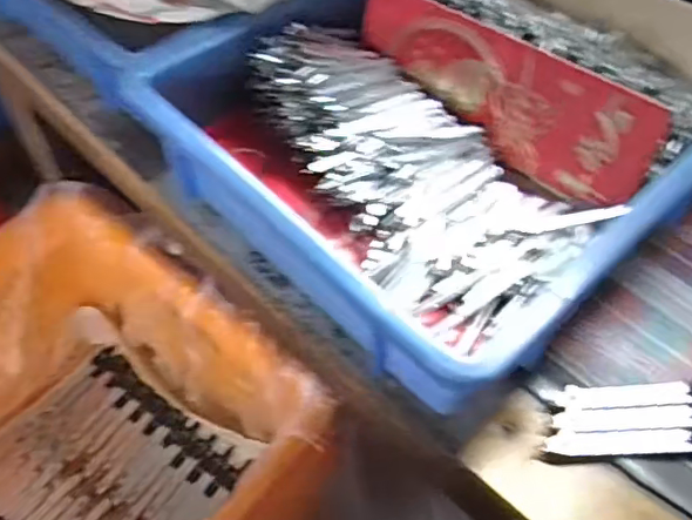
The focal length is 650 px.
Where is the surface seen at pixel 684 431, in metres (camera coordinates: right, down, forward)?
(0.176, 0.089, 0.346)

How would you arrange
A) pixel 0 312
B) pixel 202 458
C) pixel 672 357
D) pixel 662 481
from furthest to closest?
pixel 202 458 > pixel 0 312 > pixel 672 357 > pixel 662 481

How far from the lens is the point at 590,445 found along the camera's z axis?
1.089 ft

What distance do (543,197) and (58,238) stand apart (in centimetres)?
43.7

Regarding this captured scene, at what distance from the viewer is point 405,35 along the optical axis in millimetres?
484

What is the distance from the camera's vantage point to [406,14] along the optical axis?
47.7 cm

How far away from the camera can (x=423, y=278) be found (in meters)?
0.39

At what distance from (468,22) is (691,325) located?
241 mm

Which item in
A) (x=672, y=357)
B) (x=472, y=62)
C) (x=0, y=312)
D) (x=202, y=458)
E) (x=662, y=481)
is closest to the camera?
(x=662, y=481)

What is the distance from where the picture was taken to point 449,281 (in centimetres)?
38.8

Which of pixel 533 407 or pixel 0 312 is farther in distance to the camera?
pixel 0 312

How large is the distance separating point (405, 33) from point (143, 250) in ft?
0.94

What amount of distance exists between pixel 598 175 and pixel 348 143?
16.0cm

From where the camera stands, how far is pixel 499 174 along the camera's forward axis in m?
0.46

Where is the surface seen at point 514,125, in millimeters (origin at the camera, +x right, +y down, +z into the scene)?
(114, -92, 448)

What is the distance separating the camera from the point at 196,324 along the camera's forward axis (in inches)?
21.56

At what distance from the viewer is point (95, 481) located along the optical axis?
68.1 centimetres

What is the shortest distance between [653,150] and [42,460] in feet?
2.14

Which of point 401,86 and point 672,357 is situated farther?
point 401,86

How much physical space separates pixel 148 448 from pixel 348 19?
1.605ft

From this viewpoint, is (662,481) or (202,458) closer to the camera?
(662,481)

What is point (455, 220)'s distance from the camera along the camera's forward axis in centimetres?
41.6

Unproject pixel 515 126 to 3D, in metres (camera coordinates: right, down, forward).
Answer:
(0.114, -0.091, 0.448)
